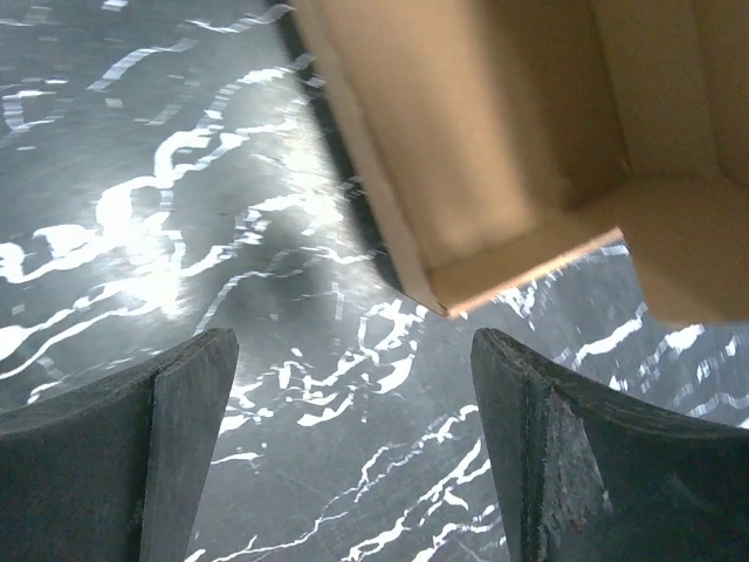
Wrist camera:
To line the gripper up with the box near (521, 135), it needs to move 10.3 cm to the right.
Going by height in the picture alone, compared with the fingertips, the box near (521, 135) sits higher.
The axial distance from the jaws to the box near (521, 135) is 17.2 cm.
